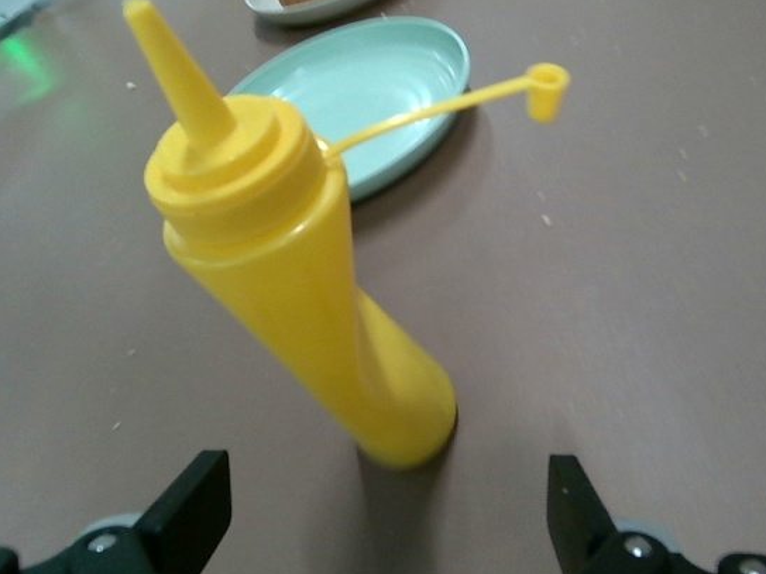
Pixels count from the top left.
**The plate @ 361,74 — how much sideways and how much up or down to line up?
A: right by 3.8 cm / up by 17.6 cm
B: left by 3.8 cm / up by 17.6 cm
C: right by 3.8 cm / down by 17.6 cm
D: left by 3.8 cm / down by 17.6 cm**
B

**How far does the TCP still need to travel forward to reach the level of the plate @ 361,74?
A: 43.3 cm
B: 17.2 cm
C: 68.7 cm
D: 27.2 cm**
D

